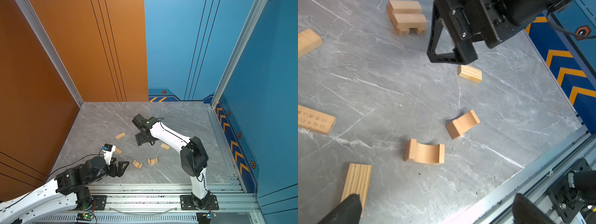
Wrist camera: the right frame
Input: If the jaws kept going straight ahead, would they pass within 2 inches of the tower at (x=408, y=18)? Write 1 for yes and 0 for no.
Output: 0
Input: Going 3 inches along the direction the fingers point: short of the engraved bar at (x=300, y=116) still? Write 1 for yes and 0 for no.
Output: 1
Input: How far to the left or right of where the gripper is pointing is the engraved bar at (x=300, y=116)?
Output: The left-right offset of the engraved bar at (x=300, y=116) with respect to the end effector is 7.2 inches to the left.
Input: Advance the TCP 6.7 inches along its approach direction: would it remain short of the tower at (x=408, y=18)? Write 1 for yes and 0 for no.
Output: 1
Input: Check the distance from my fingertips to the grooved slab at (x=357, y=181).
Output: The separation between the fingertips and the grooved slab at (x=357, y=181) measures 6.4 inches.
